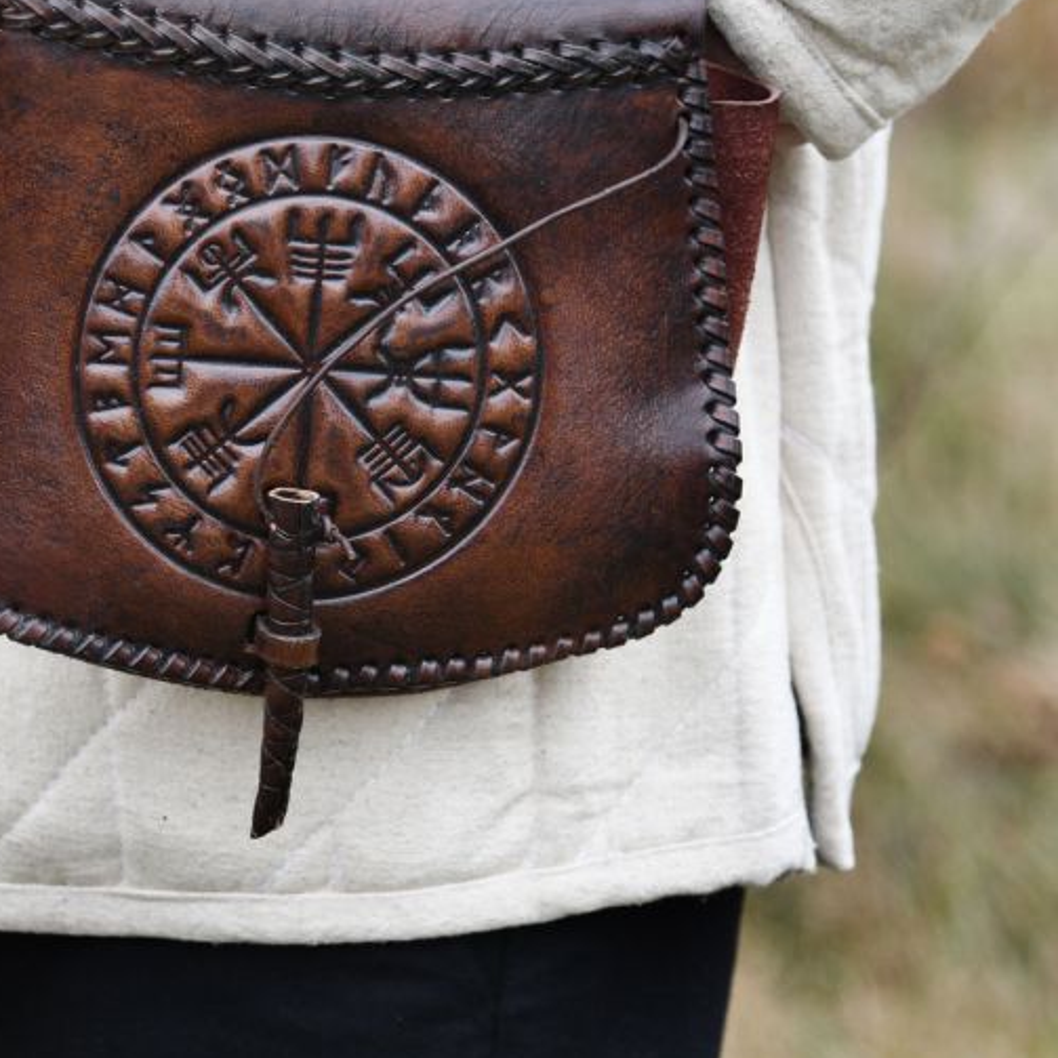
**Question:** Tell me how far into the scene the brown leather bag @ 310,291 sits, measured from the camera. I need it in centimeters. No need to be exact. Answer in JSON.
**Answer:** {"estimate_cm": 83}

**Question:** What's the overall length of the leather toggle closure @ 285,640, in centimeters? No need to be exact. Answer in JSON.
**Answer:** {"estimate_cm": 9}

**Question:** Would a ruler show the leather toggle closure @ 285,640 as wider than 3 cm? Answer in JSON.
**Answer:** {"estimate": false}

